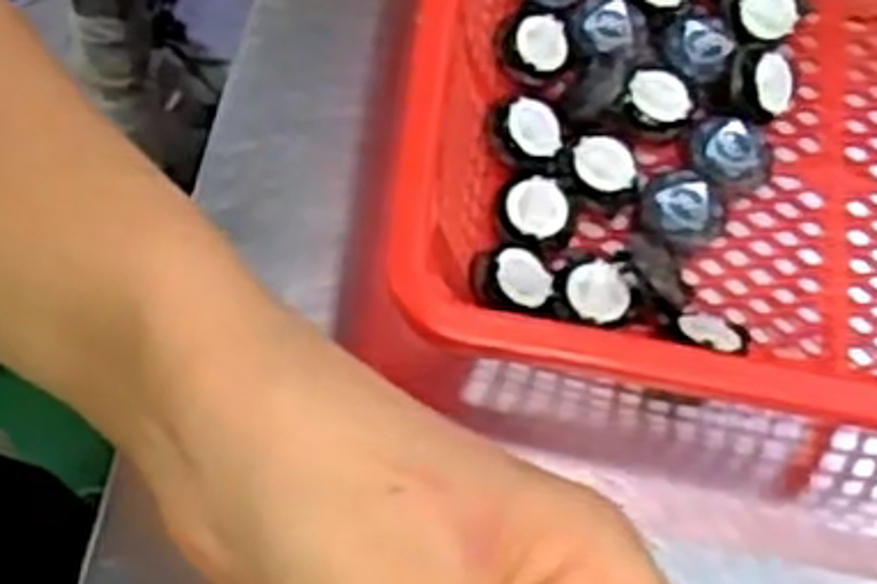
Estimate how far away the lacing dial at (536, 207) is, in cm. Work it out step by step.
Endpoints: (496, 211), (576, 211)
Actual size ≈ 2.6 cm
Apparent size = 576 - 496 = 80 px
Focal length ≈ 1440 px
Depth = focal length × actual size / apparent size = 1440 × 2.6 / 80 = 46.8 cm
